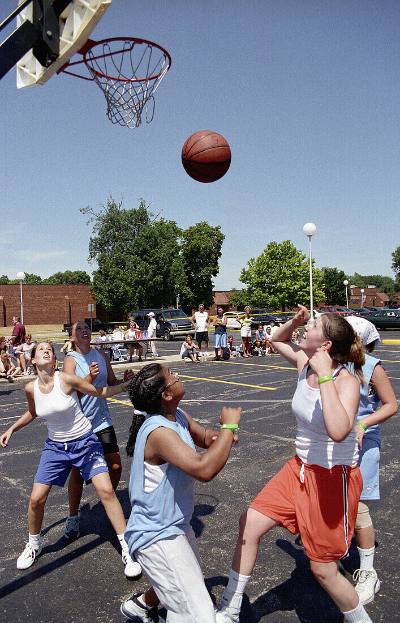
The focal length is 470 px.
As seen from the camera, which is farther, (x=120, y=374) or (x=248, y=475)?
(x=120, y=374)

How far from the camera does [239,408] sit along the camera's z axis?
2.44 meters

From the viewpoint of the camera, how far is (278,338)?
3.43 metres

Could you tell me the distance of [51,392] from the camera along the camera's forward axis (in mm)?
3736

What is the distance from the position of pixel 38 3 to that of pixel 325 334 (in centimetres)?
307

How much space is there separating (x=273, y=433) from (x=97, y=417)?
3.47 metres

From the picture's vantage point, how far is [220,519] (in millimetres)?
4223

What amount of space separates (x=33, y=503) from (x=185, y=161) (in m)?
5.36

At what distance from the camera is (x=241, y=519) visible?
9.09 feet

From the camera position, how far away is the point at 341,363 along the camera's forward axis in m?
2.72

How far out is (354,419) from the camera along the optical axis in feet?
8.14

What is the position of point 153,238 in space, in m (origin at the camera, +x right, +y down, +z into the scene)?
(-4.26, -6.72, 43.56)

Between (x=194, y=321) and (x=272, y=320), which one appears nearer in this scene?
(x=194, y=321)

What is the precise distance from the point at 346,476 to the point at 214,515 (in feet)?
6.86

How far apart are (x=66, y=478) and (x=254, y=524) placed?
1742mm

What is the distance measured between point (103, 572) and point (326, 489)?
190 centimetres

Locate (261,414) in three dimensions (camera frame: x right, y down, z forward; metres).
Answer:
(1.07, 1.79, 8.22)

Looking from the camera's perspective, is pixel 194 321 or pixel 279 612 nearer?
pixel 279 612

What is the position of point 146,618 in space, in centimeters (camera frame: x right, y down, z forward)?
(-30, 176, 272)

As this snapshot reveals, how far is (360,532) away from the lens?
3121 mm

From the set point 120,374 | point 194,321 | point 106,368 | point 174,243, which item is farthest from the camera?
point 174,243

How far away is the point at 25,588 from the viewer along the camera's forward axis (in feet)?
10.8

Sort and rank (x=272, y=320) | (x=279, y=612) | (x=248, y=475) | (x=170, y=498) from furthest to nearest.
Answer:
(x=272, y=320) > (x=248, y=475) > (x=279, y=612) > (x=170, y=498)
